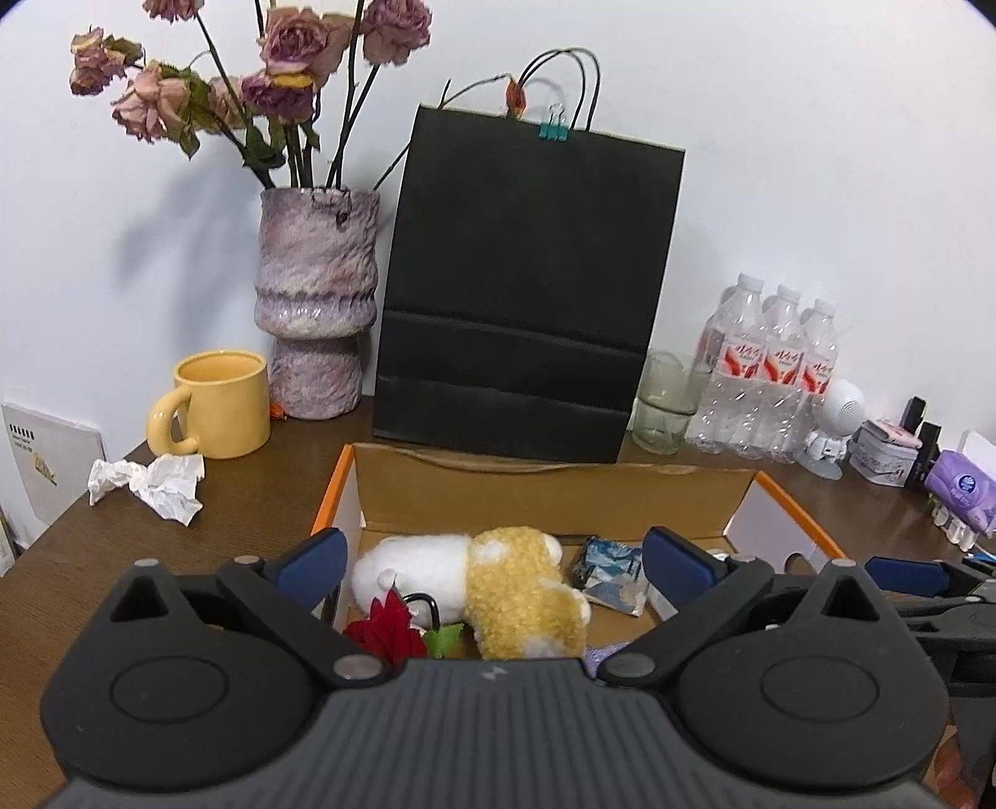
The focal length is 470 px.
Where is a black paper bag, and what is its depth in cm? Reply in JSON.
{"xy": [523, 298], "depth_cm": 42.5}
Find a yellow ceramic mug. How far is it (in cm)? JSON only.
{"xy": [218, 404], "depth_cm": 36.1}
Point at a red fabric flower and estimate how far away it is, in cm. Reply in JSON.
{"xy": [386, 632], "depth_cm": 18.7}
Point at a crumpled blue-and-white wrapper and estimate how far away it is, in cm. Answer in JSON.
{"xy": [607, 570], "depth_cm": 29.9}
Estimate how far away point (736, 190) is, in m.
0.47
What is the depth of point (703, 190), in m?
0.47
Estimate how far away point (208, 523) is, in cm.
30.3
